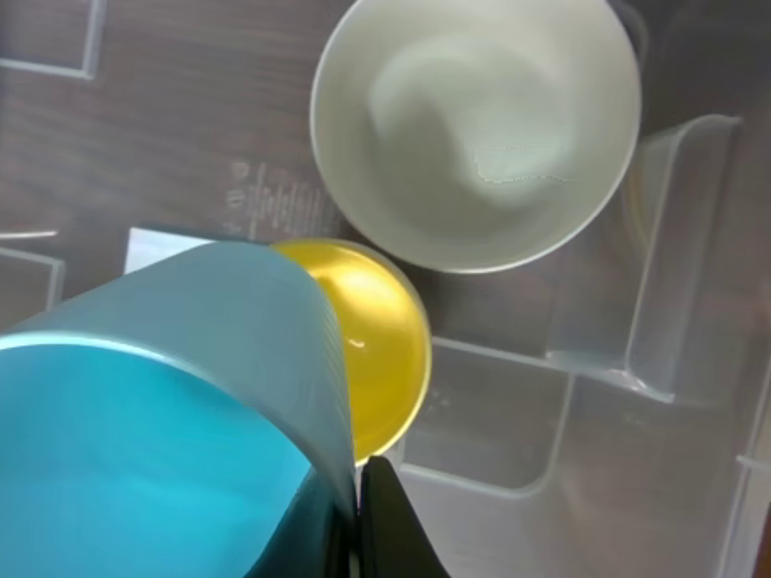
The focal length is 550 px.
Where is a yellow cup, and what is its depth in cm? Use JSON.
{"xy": [363, 282], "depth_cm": 20.2}
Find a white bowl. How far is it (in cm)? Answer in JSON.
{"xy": [477, 107], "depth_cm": 25.3}
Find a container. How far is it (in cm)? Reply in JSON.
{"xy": [590, 463], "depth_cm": 26.8}
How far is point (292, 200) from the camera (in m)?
0.282
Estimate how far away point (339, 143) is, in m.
0.226
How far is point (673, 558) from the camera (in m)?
0.263
